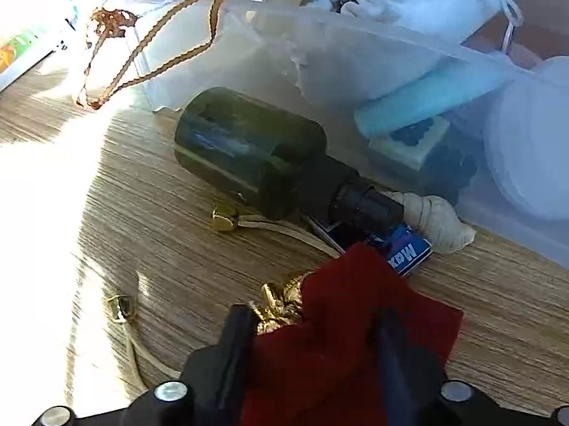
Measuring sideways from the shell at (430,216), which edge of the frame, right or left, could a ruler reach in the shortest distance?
Right

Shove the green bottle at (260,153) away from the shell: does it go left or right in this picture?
Left

